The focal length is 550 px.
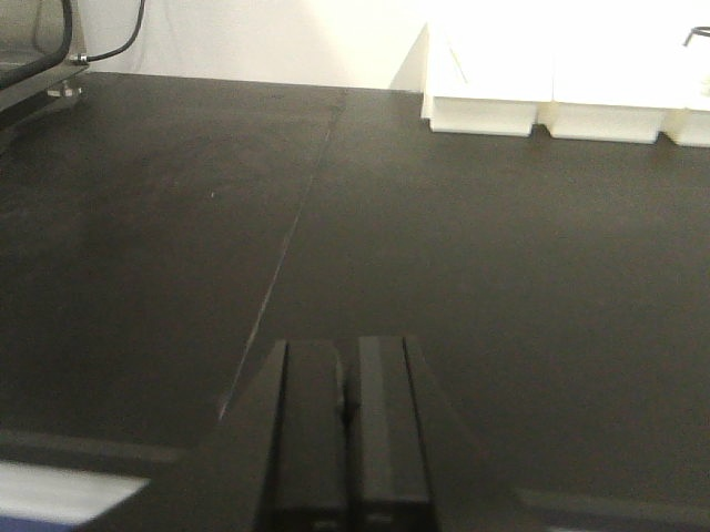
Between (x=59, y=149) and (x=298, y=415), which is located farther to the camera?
(x=59, y=149)

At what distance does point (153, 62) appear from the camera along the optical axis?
36.94 inches

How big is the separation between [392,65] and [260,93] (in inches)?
8.75

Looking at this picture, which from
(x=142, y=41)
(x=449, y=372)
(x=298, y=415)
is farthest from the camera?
(x=142, y=41)

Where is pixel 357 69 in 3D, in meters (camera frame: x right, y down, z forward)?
(0.023, -0.289, 0.912)

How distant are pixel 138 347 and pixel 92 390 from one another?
40 millimetres

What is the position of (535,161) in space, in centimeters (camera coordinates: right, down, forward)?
(22.8, -9.7, 65.6)

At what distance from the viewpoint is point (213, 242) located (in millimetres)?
474

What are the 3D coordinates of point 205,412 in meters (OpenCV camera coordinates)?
(-0.078, 0.097, 0.311)

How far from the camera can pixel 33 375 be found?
1.087ft

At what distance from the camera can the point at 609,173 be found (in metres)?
0.628

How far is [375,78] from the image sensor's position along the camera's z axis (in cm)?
91.6

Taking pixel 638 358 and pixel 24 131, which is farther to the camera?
pixel 24 131

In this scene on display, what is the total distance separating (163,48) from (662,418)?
88.9cm

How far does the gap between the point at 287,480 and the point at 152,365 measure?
289 millimetres

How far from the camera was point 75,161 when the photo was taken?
0.616 m

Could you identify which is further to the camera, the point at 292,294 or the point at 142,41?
the point at 142,41

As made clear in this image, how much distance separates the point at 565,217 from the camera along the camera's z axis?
0.530 meters

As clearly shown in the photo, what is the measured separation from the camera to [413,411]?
90 millimetres

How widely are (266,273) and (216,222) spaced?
0.100 metres

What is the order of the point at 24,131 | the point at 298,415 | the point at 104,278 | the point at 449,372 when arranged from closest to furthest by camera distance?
1. the point at 298,415
2. the point at 449,372
3. the point at 104,278
4. the point at 24,131

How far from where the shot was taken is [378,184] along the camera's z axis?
0.587m

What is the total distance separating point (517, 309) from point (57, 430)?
0.305m
